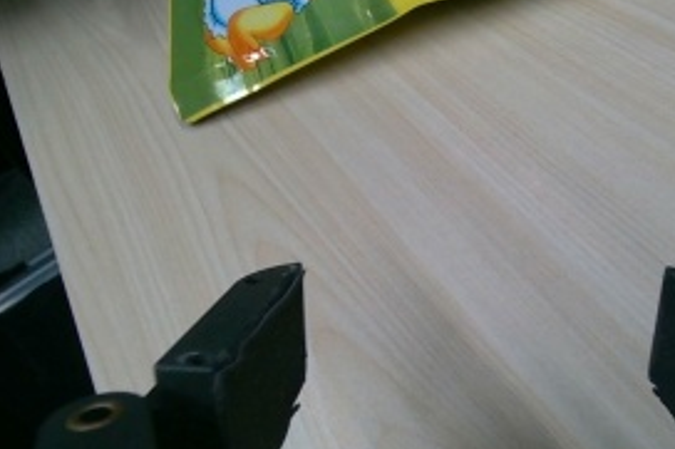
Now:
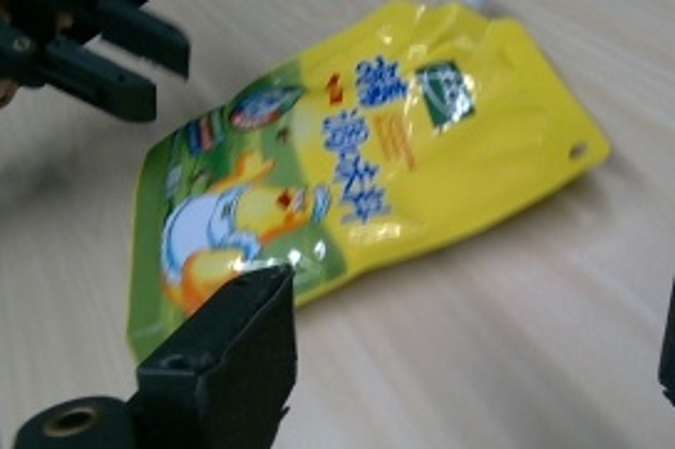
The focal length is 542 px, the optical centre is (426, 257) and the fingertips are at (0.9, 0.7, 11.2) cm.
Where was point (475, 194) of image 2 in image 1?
out of view
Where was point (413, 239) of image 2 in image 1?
out of view
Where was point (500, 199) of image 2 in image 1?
out of view
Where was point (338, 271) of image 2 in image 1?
[388, 15]
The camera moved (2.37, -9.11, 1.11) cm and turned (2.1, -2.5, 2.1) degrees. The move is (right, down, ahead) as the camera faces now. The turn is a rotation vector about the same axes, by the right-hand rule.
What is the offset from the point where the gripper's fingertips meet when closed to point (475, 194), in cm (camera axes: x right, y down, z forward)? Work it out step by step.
Match in image 1: out of view, so can't triangulate
Depth ≈ 20.2 cm
Right of the camera = (x - centre x) * depth / focal length = (475 - 426) * 20.2 / 542 = 1.8 cm
Down from the camera = (y - centre y) * depth / focal length = (194 - 257) * 20.2 / 542 = -2.3 cm
From the fingertips = (right, down, depth) - fingertips = (1.8, -2.3, 20.2) - (0.9, 0.7, 11.2) = (0.9, -3.0, 9.0) cm
Between the fingers? no
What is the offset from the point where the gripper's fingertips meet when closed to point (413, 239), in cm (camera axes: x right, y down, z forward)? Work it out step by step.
Match in image 1: out of view, so can't triangulate
Depth ≈ 19.8 cm
Right of the camera = (x - centre x) * depth / focal length = (413 - 426) * 19.8 / 542 = -0.5 cm
Down from the camera = (y - centre y) * depth / focal length = (239 - 257) * 19.8 / 542 = -0.7 cm
From the fingertips = (right, down, depth) - fingertips = (-0.5, -0.7, 19.8) - (0.9, 0.7, 11.2) = (-1.4, -1.4, 8.6) cm
Between the fingers? no
